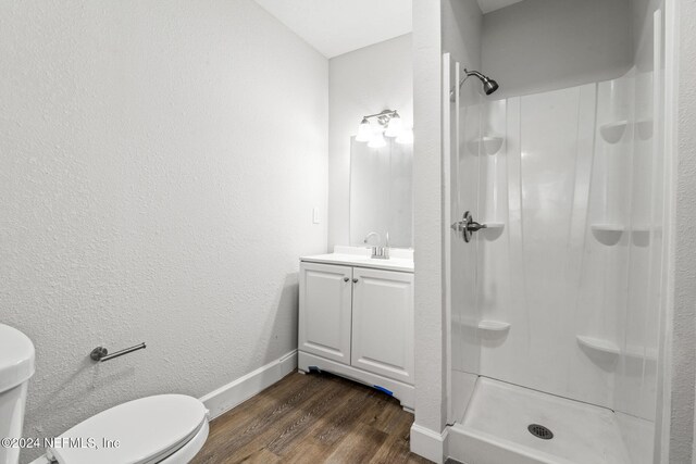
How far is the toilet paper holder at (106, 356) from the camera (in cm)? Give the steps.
Edge pixels: (89, 355), (146, 347)
Physical span ≈ 24.1 cm
Span in pixels = √((146 − 89)² + (355 − 347)²) = 58 px
Focal length ≈ 300 px
Depth = focal length × physical span ÷ span in pixels = 300 × 24.1 ÷ 58 = 124.7 cm
